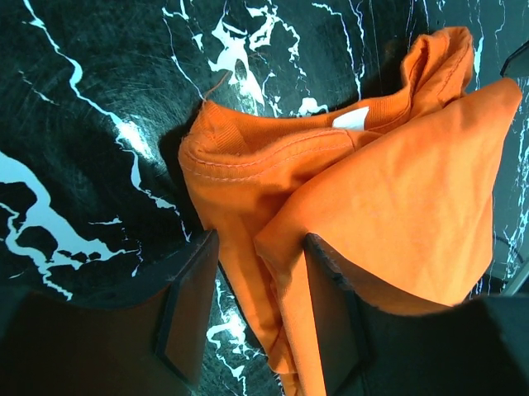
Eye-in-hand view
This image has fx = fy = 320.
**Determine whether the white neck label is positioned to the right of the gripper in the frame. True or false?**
true

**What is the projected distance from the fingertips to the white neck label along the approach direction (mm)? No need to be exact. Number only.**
71

